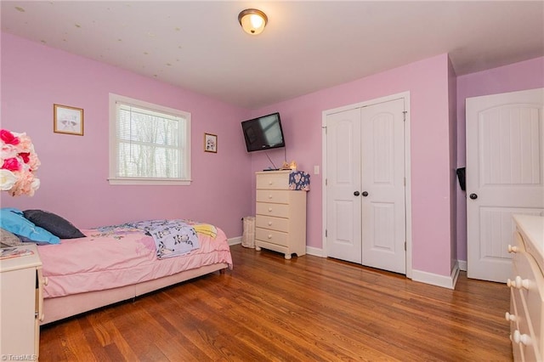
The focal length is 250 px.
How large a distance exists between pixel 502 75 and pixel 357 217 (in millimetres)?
2272

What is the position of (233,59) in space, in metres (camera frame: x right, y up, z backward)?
(-0.42, 1.33, -2.71)

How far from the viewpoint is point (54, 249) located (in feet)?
5.95

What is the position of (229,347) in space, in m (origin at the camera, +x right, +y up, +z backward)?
(-0.27, -1.04, -1.55)

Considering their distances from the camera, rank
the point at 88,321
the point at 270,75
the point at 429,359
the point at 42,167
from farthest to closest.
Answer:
the point at 270,75 → the point at 42,167 → the point at 88,321 → the point at 429,359

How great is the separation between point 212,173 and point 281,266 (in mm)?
1795

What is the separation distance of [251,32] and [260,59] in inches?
28.7

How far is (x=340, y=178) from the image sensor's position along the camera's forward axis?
3371mm

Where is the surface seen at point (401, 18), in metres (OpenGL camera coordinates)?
(1.06, 1.32, -2.03)

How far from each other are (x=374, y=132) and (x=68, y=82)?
344cm

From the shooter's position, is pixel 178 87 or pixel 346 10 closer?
pixel 346 10

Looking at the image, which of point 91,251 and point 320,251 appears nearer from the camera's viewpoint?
point 91,251

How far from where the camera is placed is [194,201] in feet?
12.1

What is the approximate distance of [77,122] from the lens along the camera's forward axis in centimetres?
266

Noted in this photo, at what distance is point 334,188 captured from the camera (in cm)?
343

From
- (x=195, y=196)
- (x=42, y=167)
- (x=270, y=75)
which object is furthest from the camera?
(x=195, y=196)

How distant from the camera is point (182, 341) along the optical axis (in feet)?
5.32

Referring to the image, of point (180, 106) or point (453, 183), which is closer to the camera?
point (453, 183)

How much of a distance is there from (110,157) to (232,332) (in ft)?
7.82

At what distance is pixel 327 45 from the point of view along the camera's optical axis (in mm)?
2424

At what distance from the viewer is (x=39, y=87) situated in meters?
2.44

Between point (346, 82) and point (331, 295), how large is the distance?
8.54 ft

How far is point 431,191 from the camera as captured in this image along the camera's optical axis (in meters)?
2.63
